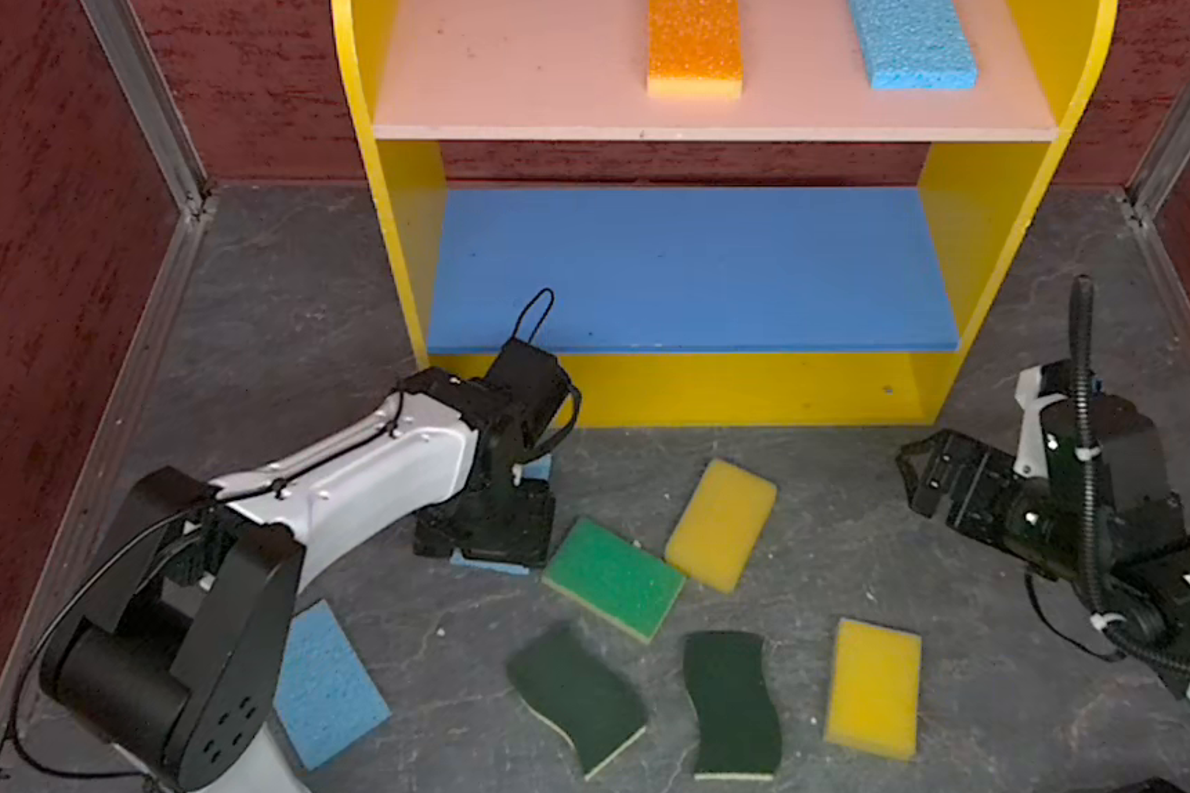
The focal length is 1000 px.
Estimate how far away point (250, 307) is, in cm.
112.7
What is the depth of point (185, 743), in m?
0.452
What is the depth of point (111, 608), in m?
0.475
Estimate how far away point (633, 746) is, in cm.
82.8
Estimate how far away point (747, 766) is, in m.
0.814
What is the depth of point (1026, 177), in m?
0.757
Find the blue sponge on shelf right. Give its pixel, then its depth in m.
(912, 37), 0.752 m
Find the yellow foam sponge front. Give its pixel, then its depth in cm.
(872, 705), 83.9 cm
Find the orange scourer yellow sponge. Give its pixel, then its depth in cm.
(694, 31), 74.6 cm
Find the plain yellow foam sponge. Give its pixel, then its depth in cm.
(716, 535), 94.2 cm
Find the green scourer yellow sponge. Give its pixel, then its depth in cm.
(622, 583), 90.3 cm
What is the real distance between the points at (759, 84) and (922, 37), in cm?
12.9
